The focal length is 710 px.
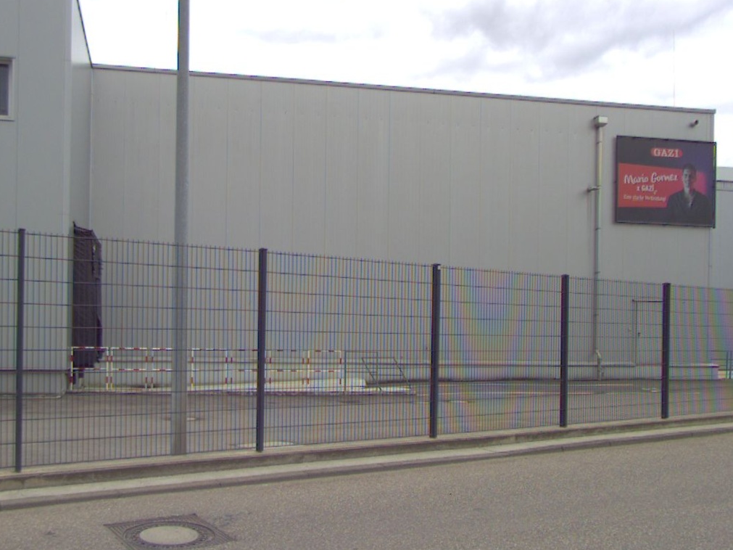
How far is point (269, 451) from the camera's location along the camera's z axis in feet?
24.2

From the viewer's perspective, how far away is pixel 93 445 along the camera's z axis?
7793mm

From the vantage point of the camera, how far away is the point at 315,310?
2382cm

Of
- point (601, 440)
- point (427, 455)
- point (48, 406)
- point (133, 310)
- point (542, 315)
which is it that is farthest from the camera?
point (542, 315)

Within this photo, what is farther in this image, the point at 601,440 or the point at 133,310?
the point at 133,310

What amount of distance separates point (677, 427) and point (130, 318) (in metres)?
16.1

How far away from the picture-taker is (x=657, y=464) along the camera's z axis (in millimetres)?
8488

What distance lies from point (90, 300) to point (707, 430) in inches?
545

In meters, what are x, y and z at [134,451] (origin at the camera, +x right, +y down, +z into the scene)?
(-2.56, 1.87, 7.52)

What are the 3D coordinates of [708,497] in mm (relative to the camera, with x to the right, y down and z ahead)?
(3085, 1969, 6905)

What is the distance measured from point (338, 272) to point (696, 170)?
554 inches

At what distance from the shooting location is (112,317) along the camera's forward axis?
2175 centimetres

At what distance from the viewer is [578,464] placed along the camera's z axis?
27.2 feet

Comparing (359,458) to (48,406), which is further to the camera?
(48,406)

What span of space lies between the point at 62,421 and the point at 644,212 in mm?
23075

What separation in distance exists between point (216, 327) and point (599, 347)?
13806 millimetres

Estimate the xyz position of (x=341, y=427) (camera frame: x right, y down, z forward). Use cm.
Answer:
(-38, 209, 1015)

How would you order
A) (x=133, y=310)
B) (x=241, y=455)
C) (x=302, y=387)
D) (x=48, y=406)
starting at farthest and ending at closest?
(x=133, y=310)
(x=302, y=387)
(x=48, y=406)
(x=241, y=455)

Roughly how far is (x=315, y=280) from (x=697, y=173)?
14.9 m

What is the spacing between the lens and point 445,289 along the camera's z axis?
25247 mm

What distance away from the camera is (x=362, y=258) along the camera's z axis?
2439 cm

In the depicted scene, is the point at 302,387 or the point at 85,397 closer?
the point at 85,397

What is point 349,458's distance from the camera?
7.62m
